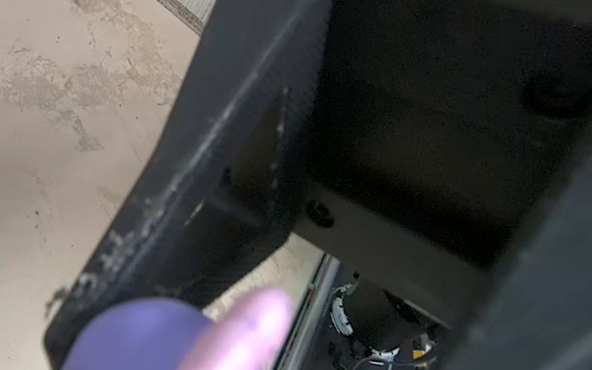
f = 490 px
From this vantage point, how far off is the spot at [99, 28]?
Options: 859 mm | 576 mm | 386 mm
576 mm
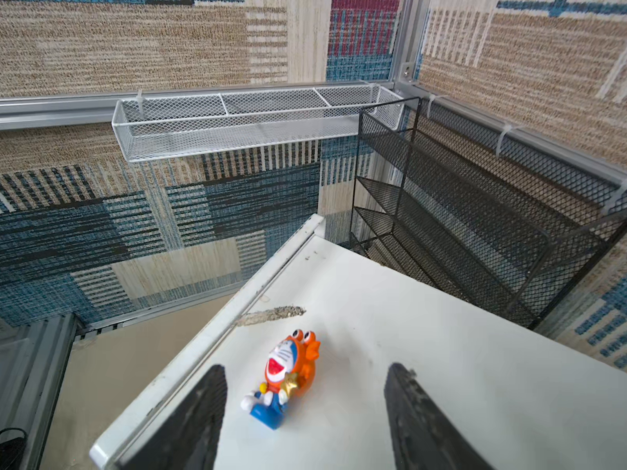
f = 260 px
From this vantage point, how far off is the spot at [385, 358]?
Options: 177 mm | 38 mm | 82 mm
177 mm
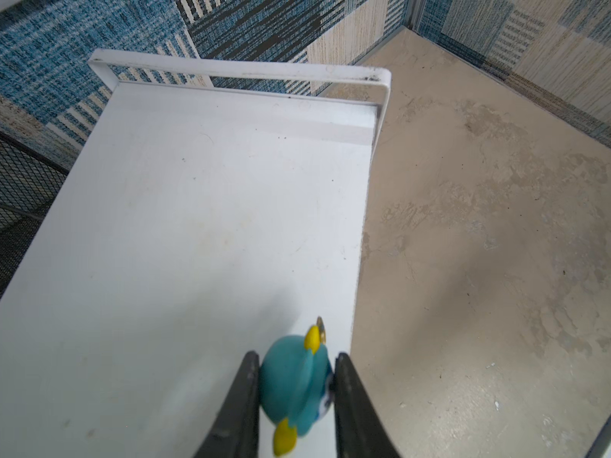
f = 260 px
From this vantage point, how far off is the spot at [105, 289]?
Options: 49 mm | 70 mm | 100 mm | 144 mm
144 mm
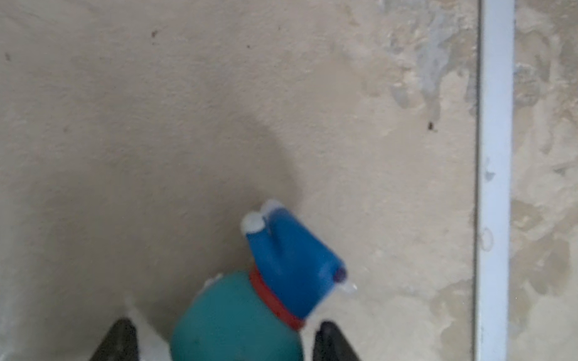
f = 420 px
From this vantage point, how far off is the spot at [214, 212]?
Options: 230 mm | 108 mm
108 mm
